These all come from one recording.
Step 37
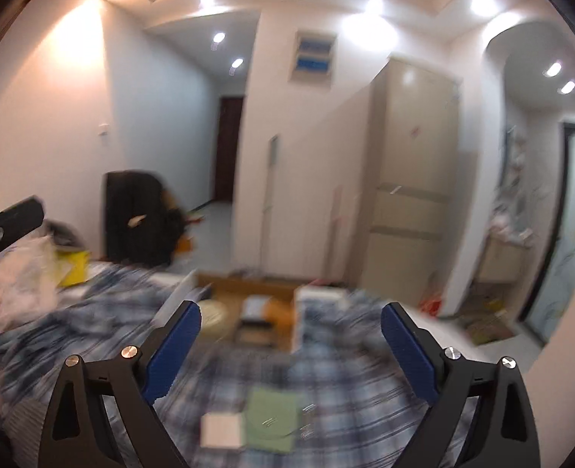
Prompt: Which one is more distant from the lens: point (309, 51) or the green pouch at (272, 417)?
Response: Point (309, 51) is the farther one.

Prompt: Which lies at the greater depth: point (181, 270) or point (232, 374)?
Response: It's point (181, 270).

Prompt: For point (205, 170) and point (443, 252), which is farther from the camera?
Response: The more distant is point (205, 170).

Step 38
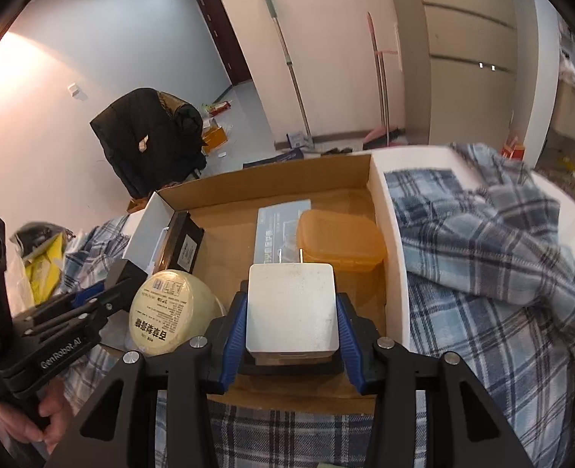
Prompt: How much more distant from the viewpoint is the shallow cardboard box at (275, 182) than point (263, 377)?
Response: 0.08 m.

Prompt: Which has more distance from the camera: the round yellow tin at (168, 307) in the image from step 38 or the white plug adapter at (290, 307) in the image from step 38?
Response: The round yellow tin is farther.

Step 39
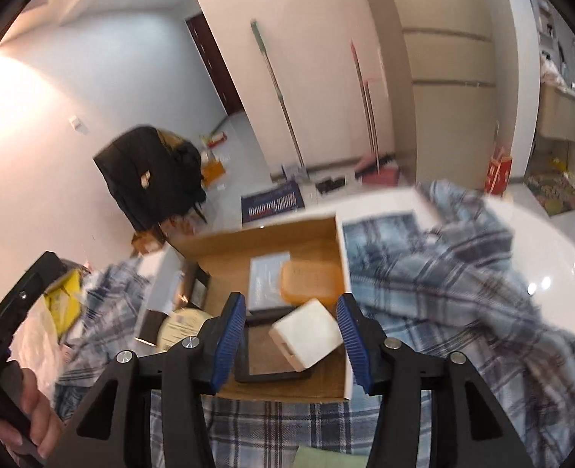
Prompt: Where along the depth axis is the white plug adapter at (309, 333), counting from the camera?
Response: I'd say 0.18 m.

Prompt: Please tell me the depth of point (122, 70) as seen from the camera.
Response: It's roughly 1.50 m from the lens.

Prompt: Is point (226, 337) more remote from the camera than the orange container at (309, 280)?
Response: No

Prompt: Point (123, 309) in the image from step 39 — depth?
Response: 0.28 m or so.

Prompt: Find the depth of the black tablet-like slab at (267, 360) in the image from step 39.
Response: It's roughly 0.20 m from the lens.

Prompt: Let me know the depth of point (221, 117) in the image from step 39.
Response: Approximately 3.63 m.

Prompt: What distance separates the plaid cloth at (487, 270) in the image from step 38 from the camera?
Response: The plaid cloth at (487, 270) in the image from step 38 sits about 0.12 m away.

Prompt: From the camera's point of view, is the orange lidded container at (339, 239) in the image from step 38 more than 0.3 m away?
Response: No

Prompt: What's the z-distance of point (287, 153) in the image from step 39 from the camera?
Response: Its depth is about 1.60 m.

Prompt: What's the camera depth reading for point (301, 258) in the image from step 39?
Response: Approximately 0.27 m.

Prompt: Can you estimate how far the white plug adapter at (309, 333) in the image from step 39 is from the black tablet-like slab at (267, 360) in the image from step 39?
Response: The distance is about 0.06 m.

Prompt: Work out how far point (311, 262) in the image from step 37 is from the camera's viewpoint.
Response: Close to 1.89 m.

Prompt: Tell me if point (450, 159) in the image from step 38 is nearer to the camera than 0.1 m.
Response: No

